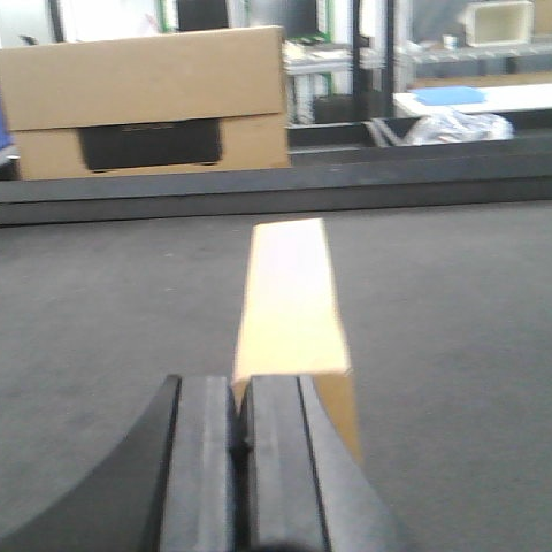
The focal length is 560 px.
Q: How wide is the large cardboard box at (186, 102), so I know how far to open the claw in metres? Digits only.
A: 0.219
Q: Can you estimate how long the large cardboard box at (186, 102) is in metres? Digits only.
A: 0.469
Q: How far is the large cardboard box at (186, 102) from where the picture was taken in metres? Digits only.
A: 0.938
